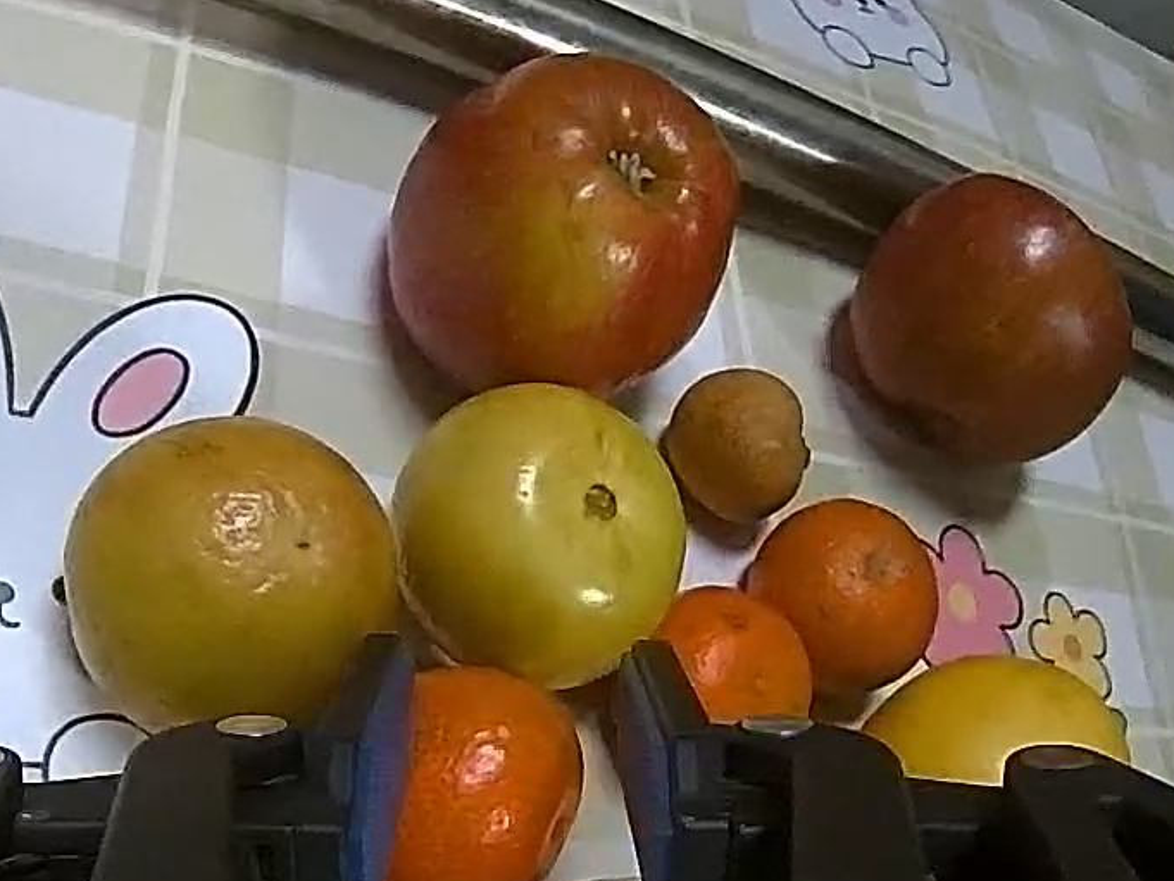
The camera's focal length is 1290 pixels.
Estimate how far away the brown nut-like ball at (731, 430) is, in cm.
24.5
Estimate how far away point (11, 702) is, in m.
0.169
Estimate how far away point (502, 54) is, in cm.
25.6
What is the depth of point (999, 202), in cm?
26.2
